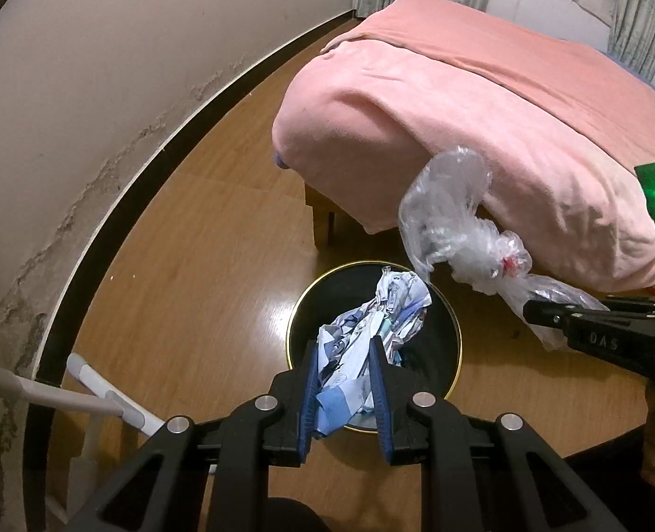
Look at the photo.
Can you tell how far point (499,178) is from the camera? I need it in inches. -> About 11.4 inches.
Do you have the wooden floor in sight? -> Yes.
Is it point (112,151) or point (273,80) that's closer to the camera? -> Point (112,151).
